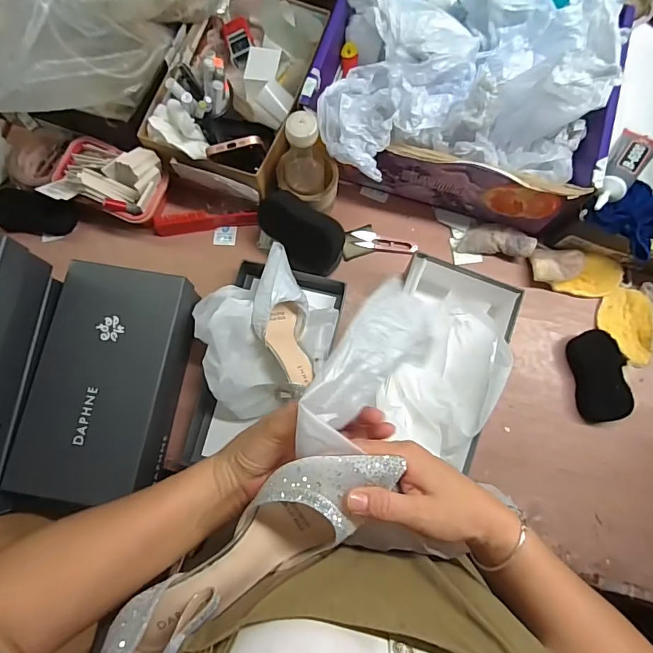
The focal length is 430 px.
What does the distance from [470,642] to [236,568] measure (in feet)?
0.548

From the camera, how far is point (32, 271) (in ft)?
1.766

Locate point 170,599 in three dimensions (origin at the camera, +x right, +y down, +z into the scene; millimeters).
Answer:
(-113, 198, 316)

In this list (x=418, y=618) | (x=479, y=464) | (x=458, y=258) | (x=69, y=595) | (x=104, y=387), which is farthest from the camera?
(x=458, y=258)

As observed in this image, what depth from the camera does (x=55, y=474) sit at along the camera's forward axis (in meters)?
0.523

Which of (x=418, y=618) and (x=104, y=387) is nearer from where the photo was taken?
(x=418, y=618)

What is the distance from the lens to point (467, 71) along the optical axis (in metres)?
0.546

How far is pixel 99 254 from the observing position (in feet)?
2.349

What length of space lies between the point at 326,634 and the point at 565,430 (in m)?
0.521

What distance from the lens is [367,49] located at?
2.132ft

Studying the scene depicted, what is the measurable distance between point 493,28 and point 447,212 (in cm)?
24.8

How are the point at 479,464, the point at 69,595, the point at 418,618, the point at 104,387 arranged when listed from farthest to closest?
1. the point at 479,464
2. the point at 104,387
3. the point at 69,595
4. the point at 418,618

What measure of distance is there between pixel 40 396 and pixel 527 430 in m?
0.660

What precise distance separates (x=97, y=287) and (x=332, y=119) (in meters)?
0.379

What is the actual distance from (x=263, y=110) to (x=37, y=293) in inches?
15.94

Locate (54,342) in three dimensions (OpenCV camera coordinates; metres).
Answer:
(-0.353, 0.021, 0.562)

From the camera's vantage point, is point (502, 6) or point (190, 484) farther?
point (502, 6)

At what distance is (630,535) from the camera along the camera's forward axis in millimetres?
595

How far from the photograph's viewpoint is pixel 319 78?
1.908 feet

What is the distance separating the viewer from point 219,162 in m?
0.602

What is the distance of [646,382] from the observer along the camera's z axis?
25.33 inches

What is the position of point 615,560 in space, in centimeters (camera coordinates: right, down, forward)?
(39.0, 31.5, 58.5)
